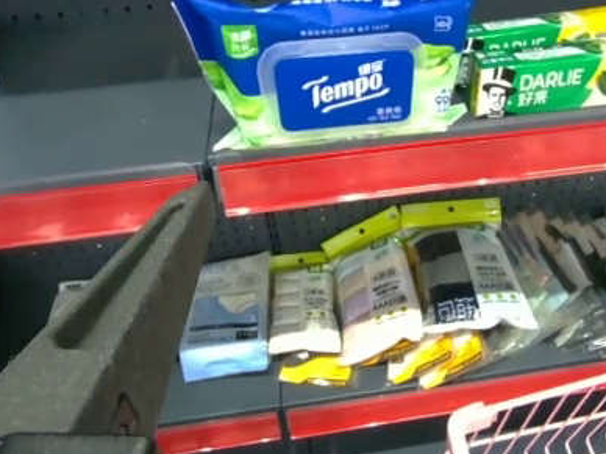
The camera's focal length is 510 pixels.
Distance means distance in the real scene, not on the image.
Straight-line distance, point (241, 241) to point (310, 367): 24cm.
The scene depth at point (466, 142) is 38cm.
Looking through the camera, point (188, 136) is about 43cm away.
The image puts point (238, 423) at a depth of 71cm.
The camera sees point (310, 367) at a depth of 71cm.
Point (241, 241) sits 84cm from the camera.
